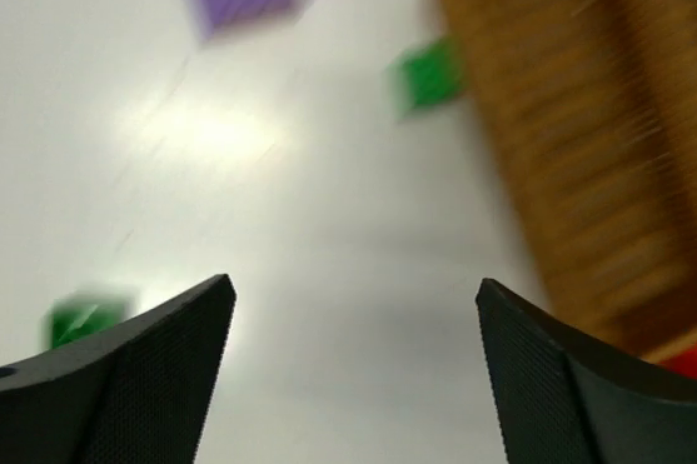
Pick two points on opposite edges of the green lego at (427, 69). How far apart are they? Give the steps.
True size ≈ 3.3 cm
Edge pixels: (421, 50), (439, 103)
Size in pixels = √((439 - 421)² + (103 - 50)²) = 56 px
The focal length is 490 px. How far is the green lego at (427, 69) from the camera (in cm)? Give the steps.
Depth = focal length × true size / size in pixels = 490 × 3.3 / 56 = 28.9 cm
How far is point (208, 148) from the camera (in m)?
0.290
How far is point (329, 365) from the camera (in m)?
0.305
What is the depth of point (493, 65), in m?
0.245
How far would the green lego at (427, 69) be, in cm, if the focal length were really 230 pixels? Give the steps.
Depth = focal length × true size / size in pixels = 230 × 3.3 / 56 = 13.6 cm
